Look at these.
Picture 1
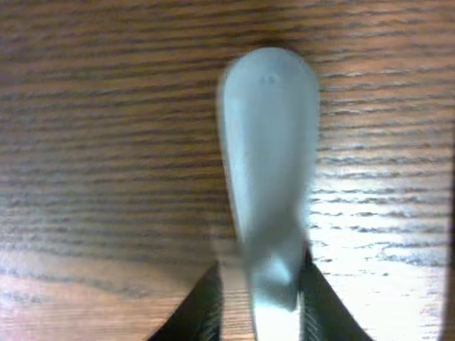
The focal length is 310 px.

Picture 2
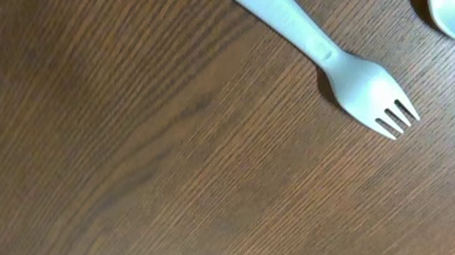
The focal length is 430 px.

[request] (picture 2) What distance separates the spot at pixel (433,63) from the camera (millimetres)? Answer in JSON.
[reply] {"estimate_mm": 211}
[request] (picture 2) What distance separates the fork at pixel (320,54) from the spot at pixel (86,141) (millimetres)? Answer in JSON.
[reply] {"estimate_mm": 124}
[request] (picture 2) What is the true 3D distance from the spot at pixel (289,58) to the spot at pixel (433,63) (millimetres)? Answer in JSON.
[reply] {"estimate_mm": 72}
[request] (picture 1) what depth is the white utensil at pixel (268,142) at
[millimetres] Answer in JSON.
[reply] {"estimate_mm": 72}
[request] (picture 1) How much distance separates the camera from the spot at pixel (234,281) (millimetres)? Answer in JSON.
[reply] {"estimate_mm": 97}
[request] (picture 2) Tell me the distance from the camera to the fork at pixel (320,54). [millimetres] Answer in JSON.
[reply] {"estimate_mm": 204}
